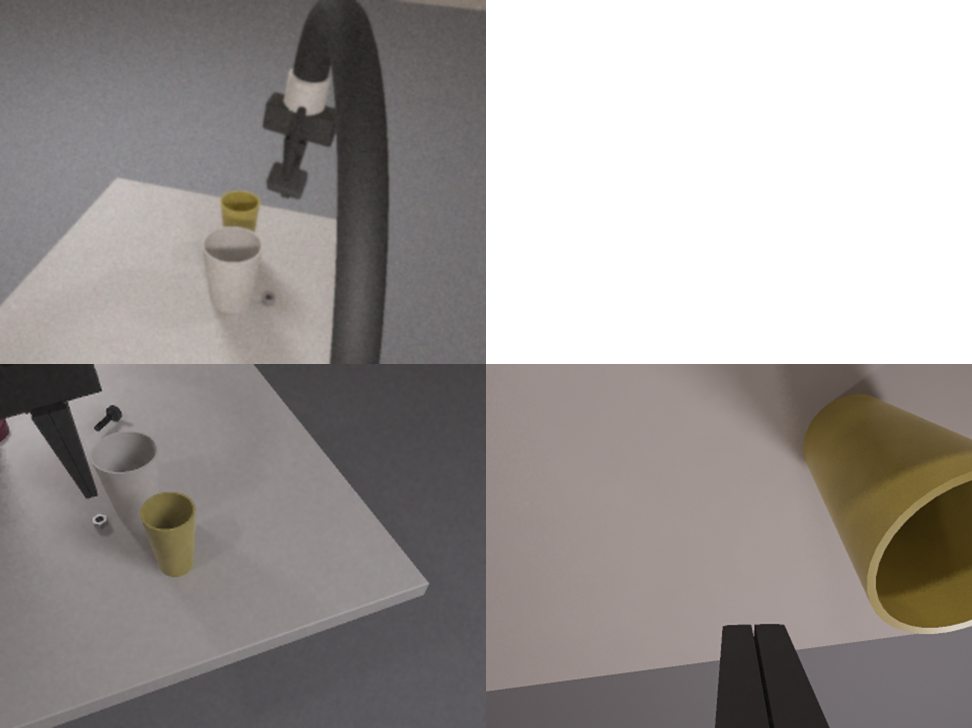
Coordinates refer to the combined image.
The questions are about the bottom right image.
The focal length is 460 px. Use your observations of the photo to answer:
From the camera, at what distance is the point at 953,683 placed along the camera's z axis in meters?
1.645

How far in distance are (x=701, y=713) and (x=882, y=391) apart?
1.448 meters

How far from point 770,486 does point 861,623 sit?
0.427 ft

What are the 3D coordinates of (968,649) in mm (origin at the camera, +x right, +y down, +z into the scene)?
(793, 344, 1547)

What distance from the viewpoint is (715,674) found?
141.6 centimetres

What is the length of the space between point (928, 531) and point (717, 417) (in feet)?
0.354

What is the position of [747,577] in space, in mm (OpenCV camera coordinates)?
(11, 19, 275)

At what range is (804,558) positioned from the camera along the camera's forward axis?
274 millimetres

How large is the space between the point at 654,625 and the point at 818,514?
0.121 m

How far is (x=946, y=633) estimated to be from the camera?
148.1cm

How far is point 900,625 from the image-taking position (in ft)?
0.540

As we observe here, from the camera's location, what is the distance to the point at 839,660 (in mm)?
1473

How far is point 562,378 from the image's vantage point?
0.194 meters

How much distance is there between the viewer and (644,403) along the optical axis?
206 mm

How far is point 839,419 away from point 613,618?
0.172 meters

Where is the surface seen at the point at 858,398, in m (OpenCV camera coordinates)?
(0.059, -0.068, 0.212)

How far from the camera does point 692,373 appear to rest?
0.664ft
